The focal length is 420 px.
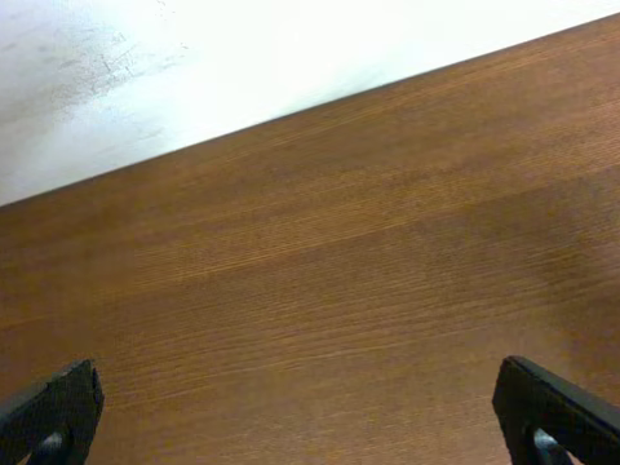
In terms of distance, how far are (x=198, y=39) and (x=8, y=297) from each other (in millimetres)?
359

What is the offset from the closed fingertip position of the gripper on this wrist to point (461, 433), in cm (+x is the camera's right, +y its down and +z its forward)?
(12.4, 12.7, 24.1)

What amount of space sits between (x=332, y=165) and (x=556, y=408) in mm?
362

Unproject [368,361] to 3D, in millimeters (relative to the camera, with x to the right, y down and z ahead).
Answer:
(51, 112, 365)

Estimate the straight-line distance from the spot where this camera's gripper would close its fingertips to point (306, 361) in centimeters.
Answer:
29.1

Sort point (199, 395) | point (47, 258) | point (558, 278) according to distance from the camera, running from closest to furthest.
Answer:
point (558, 278) < point (199, 395) < point (47, 258)

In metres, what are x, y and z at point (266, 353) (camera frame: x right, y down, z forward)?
(-0.040, 0.111, 0.384)

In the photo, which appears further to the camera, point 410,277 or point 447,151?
point 447,151

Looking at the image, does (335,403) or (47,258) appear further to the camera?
(47,258)

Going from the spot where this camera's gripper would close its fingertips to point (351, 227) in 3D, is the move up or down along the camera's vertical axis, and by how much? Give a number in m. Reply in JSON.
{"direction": "up", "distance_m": 0.038}

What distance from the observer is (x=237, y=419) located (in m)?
0.373

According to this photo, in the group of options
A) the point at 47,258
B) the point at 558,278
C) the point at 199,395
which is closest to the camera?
the point at 558,278

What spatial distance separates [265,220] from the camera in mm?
420

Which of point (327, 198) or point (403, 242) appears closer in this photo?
point (403, 242)

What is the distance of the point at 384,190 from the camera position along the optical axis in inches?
15.91

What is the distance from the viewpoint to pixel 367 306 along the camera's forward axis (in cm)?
37.8

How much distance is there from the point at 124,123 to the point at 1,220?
0.224m

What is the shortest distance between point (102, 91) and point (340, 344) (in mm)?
306

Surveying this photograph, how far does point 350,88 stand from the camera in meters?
0.429

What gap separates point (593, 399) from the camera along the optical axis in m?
0.071

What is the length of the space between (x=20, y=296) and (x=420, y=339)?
0.427m

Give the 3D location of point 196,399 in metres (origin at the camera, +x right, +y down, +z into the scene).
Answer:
(-0.105, 0.155, 0.385)

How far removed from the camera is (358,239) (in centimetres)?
39.7

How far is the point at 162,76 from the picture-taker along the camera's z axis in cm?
36.1

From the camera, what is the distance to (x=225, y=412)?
0.376 metres

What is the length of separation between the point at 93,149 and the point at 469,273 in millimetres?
393

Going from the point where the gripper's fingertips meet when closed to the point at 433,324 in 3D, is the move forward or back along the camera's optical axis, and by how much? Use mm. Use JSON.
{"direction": "forward", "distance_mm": 267}
